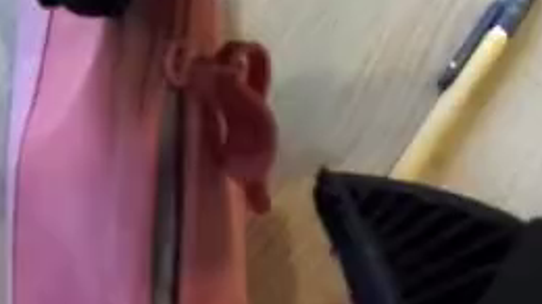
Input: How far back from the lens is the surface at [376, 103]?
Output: It's 32.7 centimetres away.
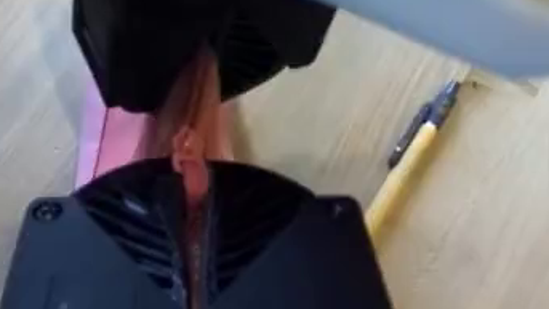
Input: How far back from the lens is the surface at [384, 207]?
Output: It's 34.1 centimetres away.
